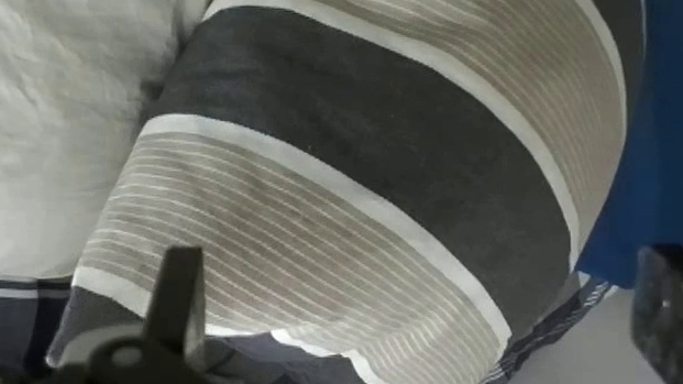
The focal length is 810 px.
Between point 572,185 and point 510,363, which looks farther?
point 510,363

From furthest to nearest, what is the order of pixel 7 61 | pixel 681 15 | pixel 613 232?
pixel 613 232 → pixel 681 15 → pixel 7 61

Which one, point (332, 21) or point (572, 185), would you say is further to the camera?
point (572, 185)

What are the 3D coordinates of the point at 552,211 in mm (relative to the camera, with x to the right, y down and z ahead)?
(118, 11, 466)

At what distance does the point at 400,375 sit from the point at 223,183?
21.6cm

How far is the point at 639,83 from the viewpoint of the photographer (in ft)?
1.800

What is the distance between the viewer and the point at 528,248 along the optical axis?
464mm

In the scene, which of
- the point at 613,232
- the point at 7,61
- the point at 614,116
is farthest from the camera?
the point at 613,232

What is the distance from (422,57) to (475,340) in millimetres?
196

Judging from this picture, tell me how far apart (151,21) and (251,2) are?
0.193ft

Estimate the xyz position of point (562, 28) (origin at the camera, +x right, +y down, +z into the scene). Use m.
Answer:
(0.114, -0.086, 0.431)

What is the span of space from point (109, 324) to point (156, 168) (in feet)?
0.239

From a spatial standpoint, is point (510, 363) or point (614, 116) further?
point (510, 363)

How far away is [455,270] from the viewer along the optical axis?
1.379 ft

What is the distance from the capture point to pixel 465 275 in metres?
0.430

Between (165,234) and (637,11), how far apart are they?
0.343 metres

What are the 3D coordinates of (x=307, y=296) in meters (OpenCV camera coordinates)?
(-0.016, 0.047, 0.362)

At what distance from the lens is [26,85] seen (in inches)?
15.24

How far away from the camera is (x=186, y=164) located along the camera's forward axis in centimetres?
35.5

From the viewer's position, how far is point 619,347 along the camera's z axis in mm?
1261

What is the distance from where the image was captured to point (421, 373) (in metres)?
0.510

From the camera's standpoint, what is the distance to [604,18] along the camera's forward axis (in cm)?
46.8

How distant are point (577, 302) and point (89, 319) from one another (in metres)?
1.000
